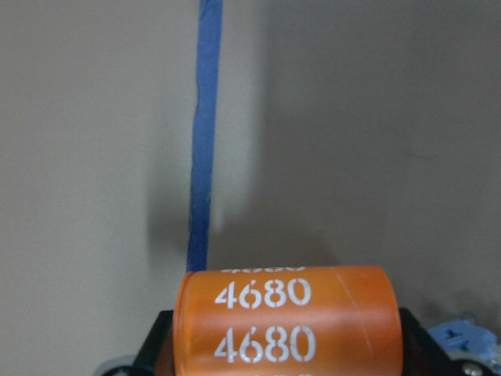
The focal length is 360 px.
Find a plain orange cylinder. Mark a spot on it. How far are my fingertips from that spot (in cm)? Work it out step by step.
Where the fingertips would meet: at (280, 319), depth ≈ 16.0 cm
Plain orange cylinder: at (270, 321), depth ≈ 12.6 cm
Forward = object depth - fingertip depth = 12.6 - 16.0 = -3.4 cm
Right of the fingertips ≈ -0.6 cm
Down from the fingertips ≈ -1.2 cm
Total distance = √(forward² + right² + down²) = √((-3.4)² + (-0.6)² + (-1.2)²) = 3.7 cm
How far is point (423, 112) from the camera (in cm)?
15.2
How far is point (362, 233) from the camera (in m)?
0.16
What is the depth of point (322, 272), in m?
0.14
